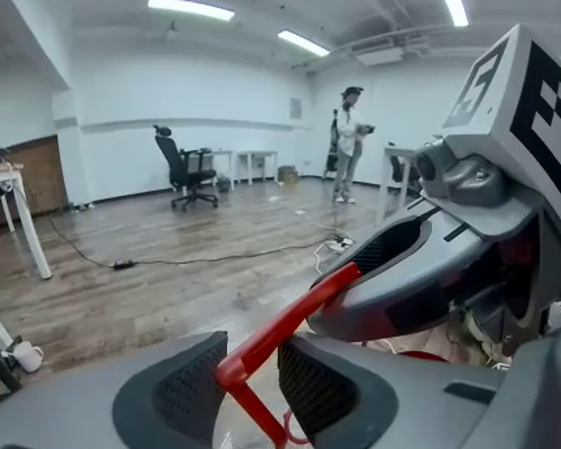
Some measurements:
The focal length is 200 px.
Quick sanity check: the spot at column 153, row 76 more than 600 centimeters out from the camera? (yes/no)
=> No
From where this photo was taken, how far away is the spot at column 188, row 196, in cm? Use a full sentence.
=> The spot at column 188, row 196 appears at a camera distance of 266.6 centimeters.
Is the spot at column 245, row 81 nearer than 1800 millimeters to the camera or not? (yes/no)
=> No
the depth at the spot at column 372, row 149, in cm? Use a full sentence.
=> In camera coordinates, the spot at column 372, row 149 has a depth of 477.2 centimeters.
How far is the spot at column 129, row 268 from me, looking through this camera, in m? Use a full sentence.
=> Along the camera's viewing axis, the spot at column 129, row 268 is 1.038 meters out.
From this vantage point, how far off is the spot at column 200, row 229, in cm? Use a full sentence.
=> Relative to the camera, the spot at column 200, row 229 sits at a depth of 178.2 centimeters.
